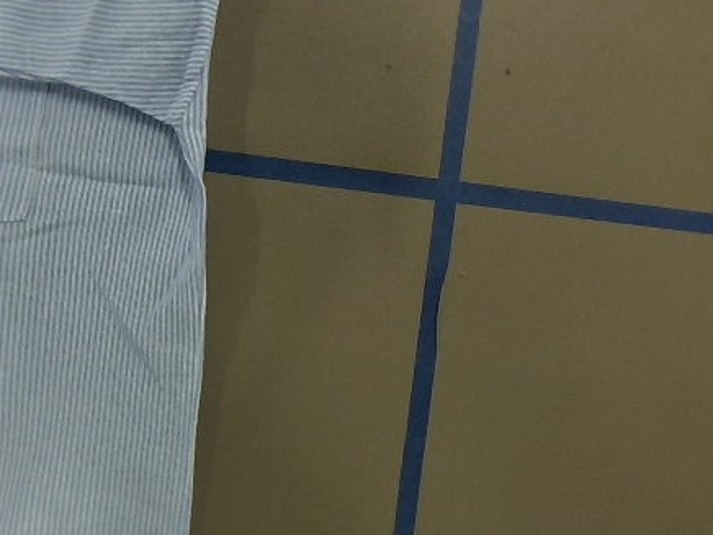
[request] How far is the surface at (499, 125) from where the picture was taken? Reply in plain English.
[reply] The depth of the surface at (499, 125) is 0.347m.
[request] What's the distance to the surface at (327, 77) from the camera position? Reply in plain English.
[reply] From the lens, the surface at (327, 77) is about 0.342m away.
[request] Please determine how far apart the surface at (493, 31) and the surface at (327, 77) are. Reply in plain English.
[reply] In the real scene, the surface at (493, 31) and the surface at (327, 77) are separated by 0.078m, point to point.
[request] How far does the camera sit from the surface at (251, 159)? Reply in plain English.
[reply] The distance between the lens and the surface at (251, 159) is 0.341m.
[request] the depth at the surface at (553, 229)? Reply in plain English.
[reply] From the viewpoint of this photo, the surface at (553, 229) is 0.349m away.
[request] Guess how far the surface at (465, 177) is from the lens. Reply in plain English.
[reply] The camera's distance to the surface at (465, 177) comes out to 0.346m.
